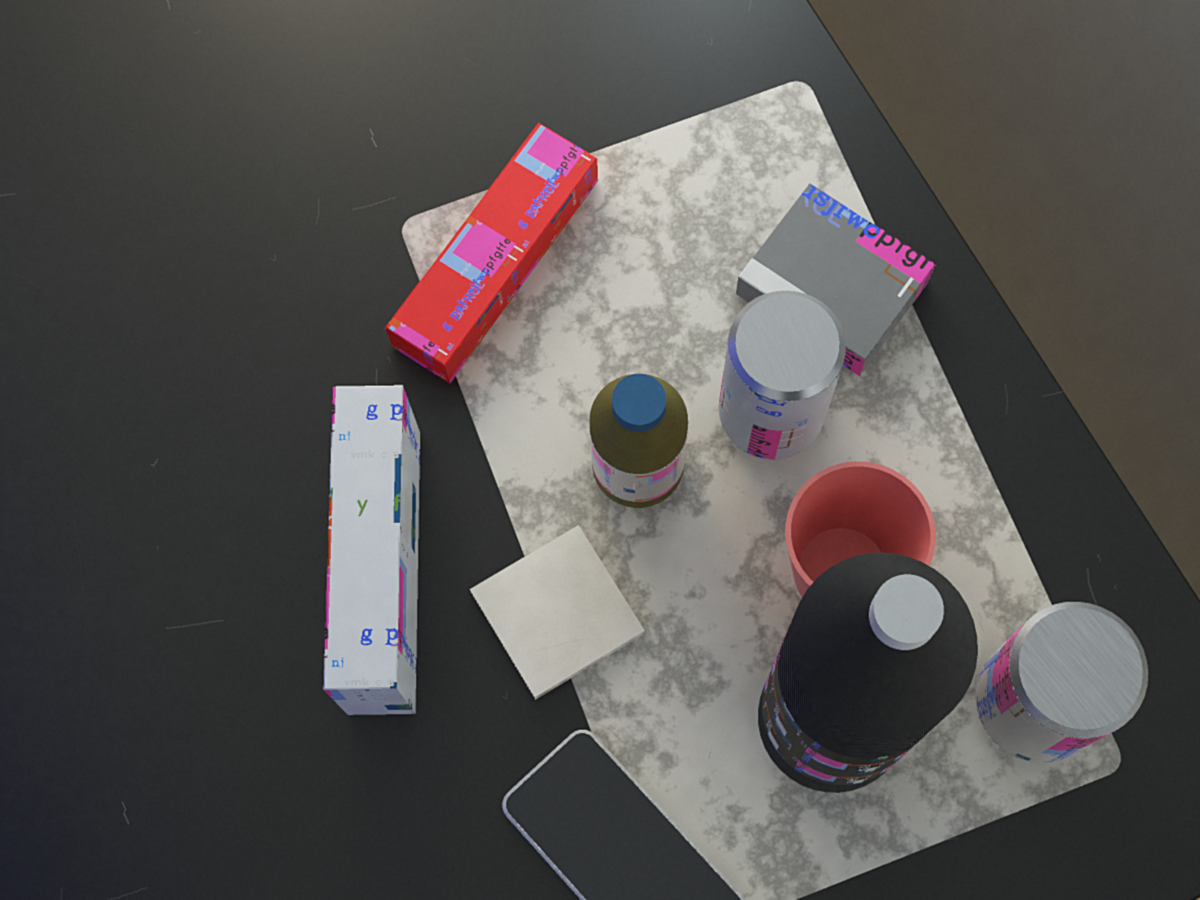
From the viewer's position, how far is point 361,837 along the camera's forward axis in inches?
42.02

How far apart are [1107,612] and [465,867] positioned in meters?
0.392

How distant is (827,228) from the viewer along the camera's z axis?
1.141 metres

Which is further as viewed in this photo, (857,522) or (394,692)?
(857,522)

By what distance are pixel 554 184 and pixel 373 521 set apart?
0.851ft

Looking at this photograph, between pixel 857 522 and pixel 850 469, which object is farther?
pixel 857 522

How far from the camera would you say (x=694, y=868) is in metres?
1.051

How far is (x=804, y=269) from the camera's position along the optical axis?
1.134 m

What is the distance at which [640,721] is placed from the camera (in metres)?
1.084

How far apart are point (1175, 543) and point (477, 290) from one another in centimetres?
105.1

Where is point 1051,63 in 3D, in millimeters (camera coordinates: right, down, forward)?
(406, -348, 1645)

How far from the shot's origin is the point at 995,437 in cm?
113.3

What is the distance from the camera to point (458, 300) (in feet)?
3.697

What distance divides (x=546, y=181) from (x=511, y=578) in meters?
0.252

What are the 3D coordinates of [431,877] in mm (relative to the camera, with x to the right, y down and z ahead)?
(-98, 248, 1060)

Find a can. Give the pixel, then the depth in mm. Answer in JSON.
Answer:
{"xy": [780, 373], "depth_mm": 1017}

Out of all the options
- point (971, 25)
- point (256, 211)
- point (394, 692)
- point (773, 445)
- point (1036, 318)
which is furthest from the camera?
point (1036, 318)

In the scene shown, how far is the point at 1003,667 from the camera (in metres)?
1.001
